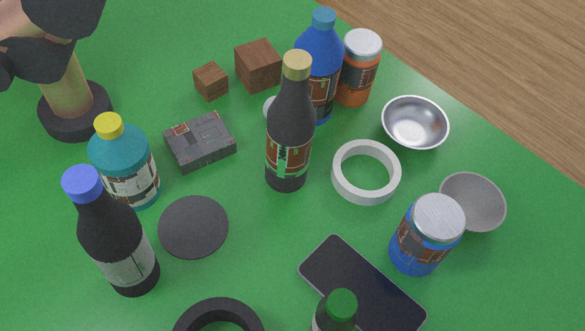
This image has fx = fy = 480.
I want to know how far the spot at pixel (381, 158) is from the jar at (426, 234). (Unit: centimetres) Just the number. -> 20.0
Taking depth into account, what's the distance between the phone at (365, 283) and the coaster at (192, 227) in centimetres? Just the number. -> 23.4
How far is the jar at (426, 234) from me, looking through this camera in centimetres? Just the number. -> 53.3
